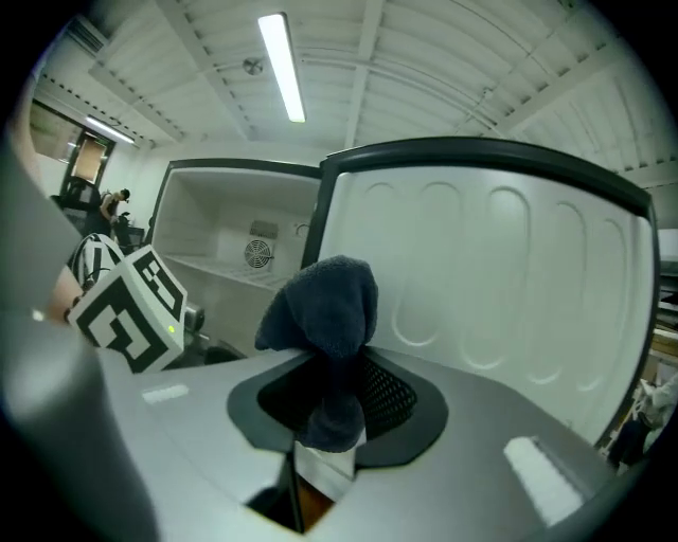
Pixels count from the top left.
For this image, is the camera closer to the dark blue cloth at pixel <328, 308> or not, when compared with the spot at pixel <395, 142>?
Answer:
Yes
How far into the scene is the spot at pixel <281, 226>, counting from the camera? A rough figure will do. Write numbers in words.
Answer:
Four hundred forty-three millimetres
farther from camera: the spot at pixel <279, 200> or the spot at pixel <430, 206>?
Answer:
The spot at pixel <279, 200>
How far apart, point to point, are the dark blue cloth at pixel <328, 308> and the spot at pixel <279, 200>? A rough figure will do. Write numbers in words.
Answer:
Three hundred forty-seven millimetres
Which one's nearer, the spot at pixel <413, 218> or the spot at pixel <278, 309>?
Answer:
The spot at pixel <278, 309>
